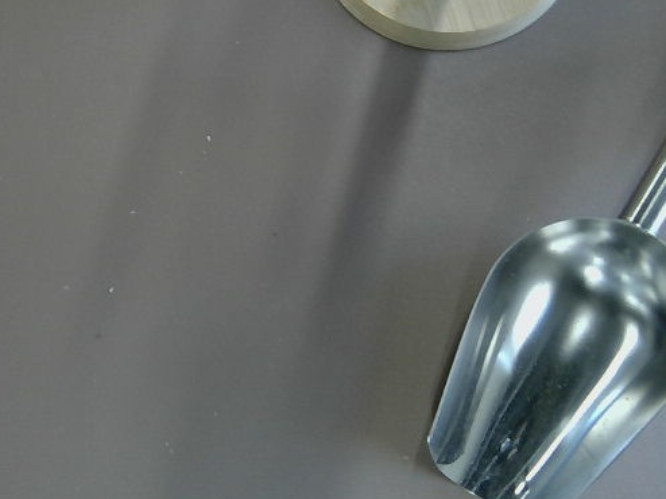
depth reading for the spot at 42,6 ... 352 mm.
depth at the spot at 580,459 ... 288 mm.
the spot at 4,175 z distance from camera ... 340 mm.
depth to the spot at 291,313 ... 325 mm.
measured depth of the spot at 271,484 ... 315 mm.
